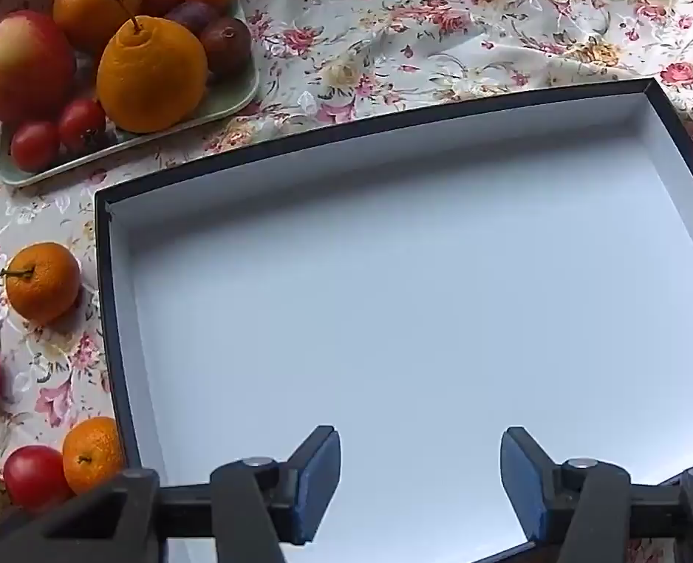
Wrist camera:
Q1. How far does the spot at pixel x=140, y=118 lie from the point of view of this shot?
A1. It's roughly 0.298 m from the lens.

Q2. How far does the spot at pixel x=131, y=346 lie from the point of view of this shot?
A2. It's roughly 0.254 m from the lens.

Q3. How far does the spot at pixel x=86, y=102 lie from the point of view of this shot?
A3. It's roughly 0.307 m from the lens.

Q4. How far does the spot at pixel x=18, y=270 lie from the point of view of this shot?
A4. It's roughly 0.256 m from the lens.

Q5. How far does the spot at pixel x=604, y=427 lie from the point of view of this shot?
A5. It's roughly 0.248 m from the lens.

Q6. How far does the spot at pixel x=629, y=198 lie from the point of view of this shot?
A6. It's roughly 0.298 m from the lens.

